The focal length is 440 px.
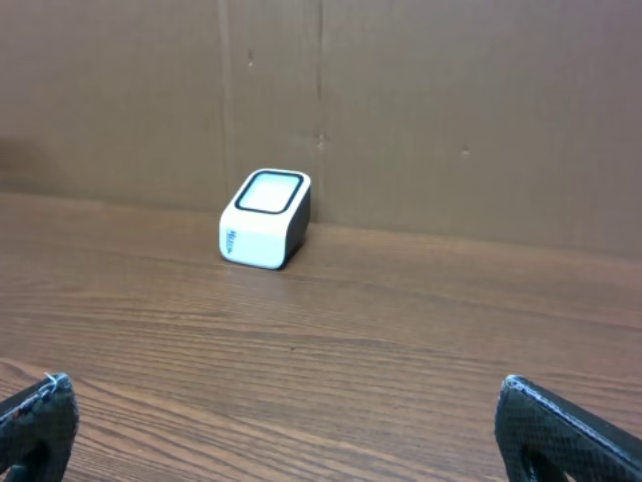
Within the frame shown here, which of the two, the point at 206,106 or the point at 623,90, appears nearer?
the point at 623,90

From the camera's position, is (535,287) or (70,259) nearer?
(535,287)

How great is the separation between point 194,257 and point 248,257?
0.252ft

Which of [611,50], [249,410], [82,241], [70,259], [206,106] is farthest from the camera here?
[206,106]

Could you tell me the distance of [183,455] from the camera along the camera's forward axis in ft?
0.954

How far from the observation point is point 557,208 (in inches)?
22.76

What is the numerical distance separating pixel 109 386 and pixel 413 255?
38.4cm

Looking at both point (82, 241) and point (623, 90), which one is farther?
point (82, 241)

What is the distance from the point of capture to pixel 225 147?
2.162 ft

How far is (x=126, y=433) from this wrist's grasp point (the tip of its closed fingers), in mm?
271

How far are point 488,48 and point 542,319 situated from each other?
31.5cm

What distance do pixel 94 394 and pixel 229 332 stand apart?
0.128 metres

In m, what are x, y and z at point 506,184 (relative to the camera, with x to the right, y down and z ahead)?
(0.238, -0.074, 0.582)

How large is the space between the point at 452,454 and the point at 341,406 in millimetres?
83

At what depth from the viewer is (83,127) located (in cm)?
71.0

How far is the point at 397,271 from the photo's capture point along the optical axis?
1.747 feet

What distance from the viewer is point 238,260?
0.537 meters

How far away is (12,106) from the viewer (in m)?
0.730

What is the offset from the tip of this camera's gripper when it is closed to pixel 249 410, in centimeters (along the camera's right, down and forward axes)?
(-4.7, 9.6, 23.5)

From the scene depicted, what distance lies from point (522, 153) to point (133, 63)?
0.570 metres

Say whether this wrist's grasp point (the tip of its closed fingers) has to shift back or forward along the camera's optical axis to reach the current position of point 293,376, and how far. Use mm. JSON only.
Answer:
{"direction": "forward", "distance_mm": 270}

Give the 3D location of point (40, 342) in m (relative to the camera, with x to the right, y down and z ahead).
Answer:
(-0.269, 0.097, 0.393)

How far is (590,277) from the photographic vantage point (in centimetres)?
52.5

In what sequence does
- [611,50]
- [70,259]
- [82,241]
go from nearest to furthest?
[611,50]
[70,259]
[82,241]

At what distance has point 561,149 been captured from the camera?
55.1 cm

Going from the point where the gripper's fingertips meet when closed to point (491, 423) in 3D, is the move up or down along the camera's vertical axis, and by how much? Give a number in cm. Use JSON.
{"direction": "down", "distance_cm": 10.0}

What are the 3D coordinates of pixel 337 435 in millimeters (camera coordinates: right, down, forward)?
(11, 139, 312)
